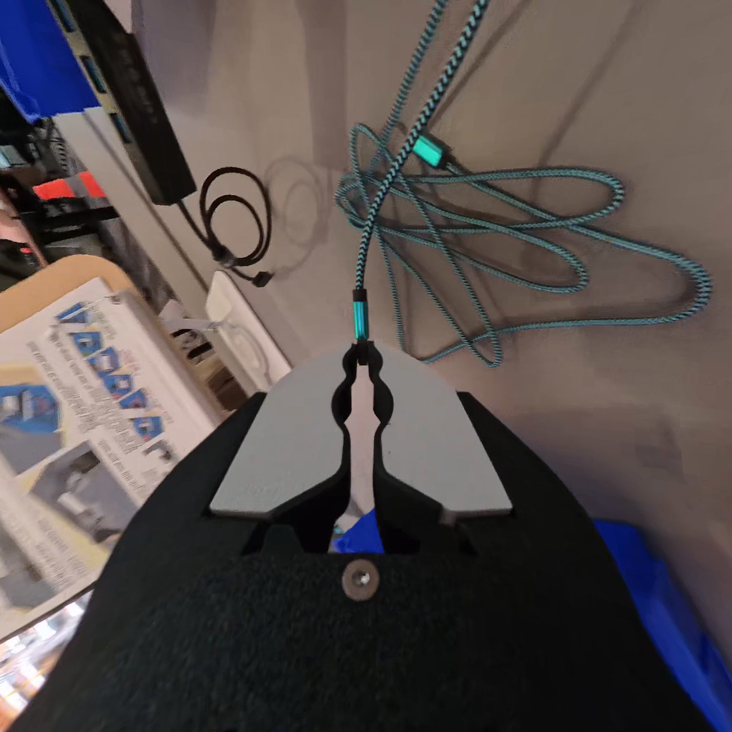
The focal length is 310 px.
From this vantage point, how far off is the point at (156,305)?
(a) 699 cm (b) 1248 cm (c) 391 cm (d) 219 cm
c

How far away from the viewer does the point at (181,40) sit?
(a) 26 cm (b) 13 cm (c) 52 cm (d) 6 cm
a

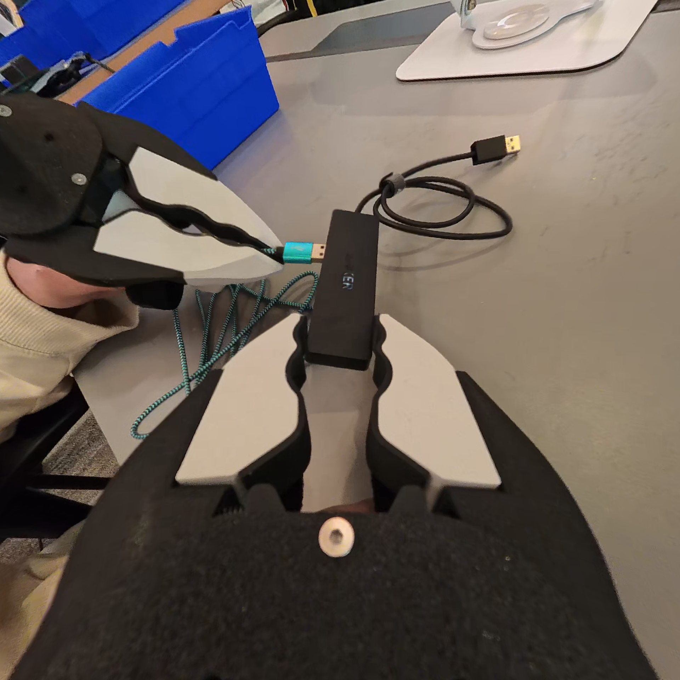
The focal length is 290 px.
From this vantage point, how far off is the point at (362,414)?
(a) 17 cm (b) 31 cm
a

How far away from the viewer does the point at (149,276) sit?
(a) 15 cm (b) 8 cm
a

